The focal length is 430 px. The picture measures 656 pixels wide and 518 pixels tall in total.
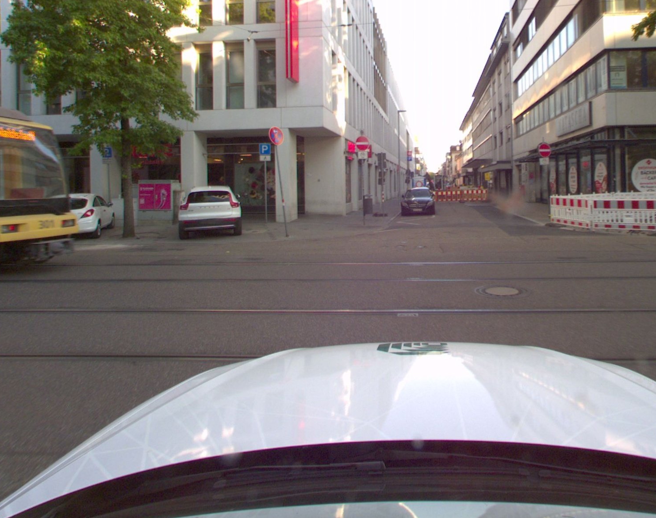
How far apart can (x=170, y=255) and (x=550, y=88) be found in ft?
70.3

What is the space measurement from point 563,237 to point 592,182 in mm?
8617

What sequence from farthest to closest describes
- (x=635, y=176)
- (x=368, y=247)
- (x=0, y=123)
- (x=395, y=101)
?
(x=395, y=101) → (x=635, y=176) → (x=368, y=247) → (x=0, y=123)

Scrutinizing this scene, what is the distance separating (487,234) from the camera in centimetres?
1240

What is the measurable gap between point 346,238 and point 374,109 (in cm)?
2171

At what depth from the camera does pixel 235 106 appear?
18319mm

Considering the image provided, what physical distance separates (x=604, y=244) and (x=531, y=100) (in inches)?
828

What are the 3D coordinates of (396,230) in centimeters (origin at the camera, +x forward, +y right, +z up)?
(1476, 240, 94)

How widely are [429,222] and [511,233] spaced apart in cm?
539

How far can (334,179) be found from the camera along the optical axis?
2080 cm

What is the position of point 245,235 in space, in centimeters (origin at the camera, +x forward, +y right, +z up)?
(1501, -260, 82)

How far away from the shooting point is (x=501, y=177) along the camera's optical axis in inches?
1599

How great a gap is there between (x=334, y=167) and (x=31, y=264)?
13359mm

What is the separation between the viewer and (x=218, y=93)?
17.8 meters

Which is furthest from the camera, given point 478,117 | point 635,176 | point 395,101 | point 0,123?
point 478,117

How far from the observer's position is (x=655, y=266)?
678 cm

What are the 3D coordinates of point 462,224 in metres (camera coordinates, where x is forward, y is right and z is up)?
(15.52, 5.03, 1.19)

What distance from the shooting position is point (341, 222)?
18.0 meters

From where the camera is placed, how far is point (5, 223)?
848 centimetres

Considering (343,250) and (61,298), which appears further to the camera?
(343,250)

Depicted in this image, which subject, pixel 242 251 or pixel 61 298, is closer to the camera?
pixel 61 298

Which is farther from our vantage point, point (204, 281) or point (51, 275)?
point (51, 275)

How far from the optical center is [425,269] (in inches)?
302
